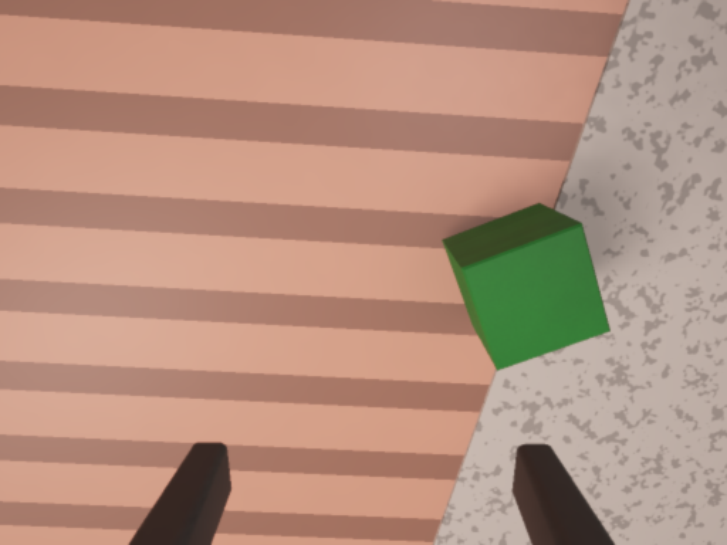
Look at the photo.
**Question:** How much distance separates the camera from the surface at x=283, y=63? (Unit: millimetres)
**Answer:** 170 mm

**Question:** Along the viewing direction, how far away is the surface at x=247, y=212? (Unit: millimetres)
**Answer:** 185 mm

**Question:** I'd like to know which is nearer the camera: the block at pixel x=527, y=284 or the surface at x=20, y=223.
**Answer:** The block at pixel x=527, y=284

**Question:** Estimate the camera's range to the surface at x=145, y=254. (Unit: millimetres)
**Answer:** 189 mm

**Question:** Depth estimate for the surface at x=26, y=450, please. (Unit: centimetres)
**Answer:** 21.5 cm

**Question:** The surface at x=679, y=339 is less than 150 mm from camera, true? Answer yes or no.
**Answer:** No

